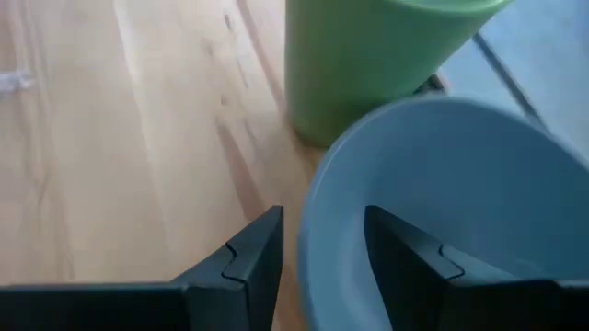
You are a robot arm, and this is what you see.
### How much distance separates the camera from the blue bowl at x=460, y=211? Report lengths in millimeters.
162 mm

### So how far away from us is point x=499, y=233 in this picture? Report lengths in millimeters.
155 mm

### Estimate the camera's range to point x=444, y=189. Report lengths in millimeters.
162 mm

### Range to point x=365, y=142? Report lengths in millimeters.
137 mm

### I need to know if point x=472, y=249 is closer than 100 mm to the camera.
nope

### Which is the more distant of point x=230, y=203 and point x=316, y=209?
point x=230, y=203

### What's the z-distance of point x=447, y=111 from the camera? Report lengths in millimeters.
143 mm

